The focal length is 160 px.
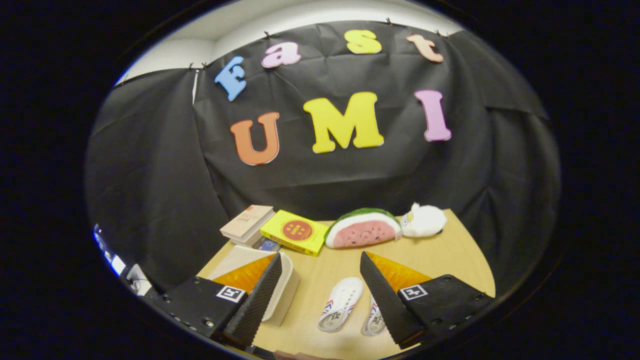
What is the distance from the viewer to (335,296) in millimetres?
330

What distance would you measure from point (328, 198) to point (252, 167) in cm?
47.3

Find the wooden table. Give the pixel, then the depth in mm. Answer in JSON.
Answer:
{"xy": [450, 255], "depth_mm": 379}

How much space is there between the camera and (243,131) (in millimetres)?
785

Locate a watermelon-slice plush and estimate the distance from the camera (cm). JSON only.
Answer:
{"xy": [363, 228], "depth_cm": 55.5}

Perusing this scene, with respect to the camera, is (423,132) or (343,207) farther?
(343,207)

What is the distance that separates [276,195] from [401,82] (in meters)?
0.95

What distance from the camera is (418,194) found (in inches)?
28.98

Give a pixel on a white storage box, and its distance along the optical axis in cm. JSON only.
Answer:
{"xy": [285, 295], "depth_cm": 32.9}

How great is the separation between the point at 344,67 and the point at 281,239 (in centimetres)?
89.9

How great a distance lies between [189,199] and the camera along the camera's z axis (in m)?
0.76

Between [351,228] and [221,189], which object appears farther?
[221,189]

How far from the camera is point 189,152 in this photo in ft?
2.50

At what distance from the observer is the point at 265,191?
0.89 meters

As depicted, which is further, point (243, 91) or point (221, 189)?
point (221, 189)

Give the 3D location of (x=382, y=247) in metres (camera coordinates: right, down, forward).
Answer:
(0.218, 0.275, 0.535)

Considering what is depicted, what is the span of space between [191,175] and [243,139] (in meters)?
0.47

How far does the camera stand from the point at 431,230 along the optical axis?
1.558 ft

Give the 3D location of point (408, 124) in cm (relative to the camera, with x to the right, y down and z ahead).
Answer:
(38.0, -31.1, 61.0)

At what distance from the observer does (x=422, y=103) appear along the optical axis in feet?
1.80

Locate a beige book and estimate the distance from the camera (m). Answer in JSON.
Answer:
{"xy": [247, 222], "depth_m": 0.626}

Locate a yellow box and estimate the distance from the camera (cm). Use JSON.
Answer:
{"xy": [295, 231], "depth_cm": 60.9}

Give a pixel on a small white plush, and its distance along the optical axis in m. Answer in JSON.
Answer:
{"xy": [424, 220], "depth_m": 0.500}
